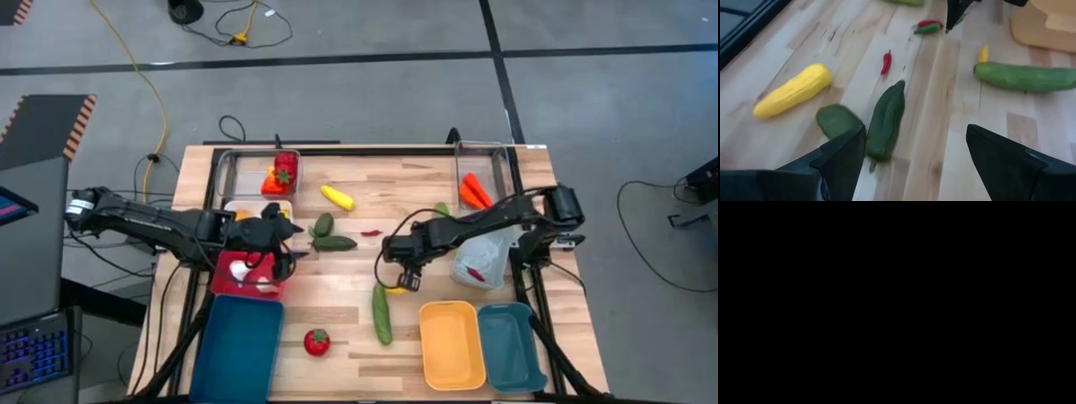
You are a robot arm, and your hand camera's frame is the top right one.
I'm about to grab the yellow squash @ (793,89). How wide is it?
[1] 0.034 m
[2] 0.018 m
[1]
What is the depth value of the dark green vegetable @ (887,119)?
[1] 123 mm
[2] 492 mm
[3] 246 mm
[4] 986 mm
[3]
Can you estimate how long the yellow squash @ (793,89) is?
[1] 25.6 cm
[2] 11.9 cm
[2]
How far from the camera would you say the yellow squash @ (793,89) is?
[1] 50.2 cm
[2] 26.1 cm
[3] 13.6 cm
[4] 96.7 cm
[2]
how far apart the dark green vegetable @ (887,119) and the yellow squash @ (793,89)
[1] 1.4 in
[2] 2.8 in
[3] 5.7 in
[3]
